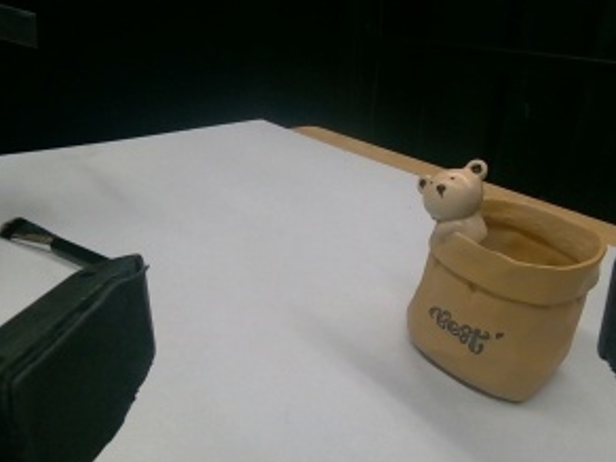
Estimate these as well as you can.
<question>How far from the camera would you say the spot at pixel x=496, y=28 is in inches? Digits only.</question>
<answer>54.9</answer>
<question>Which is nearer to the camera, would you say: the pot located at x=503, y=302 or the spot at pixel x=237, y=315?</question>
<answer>pot located at x=503, y=302</answer>
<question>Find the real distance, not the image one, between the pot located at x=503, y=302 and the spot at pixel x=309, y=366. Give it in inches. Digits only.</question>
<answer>4.1</answer>
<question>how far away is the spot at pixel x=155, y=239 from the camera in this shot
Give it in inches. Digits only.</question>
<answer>14.5</answer>
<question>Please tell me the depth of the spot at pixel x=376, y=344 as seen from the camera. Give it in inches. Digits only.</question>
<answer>10.1</answer>
